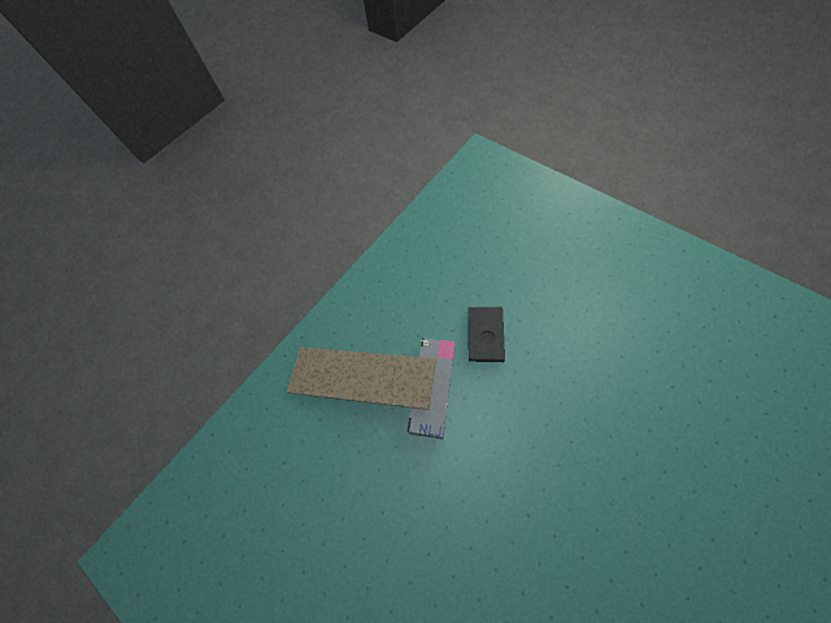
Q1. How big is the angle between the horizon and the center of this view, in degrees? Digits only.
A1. 65

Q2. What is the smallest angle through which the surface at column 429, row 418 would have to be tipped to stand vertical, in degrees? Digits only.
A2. 90

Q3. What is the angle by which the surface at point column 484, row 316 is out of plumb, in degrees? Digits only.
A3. 90

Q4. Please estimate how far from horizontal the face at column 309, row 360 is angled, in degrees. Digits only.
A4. 9

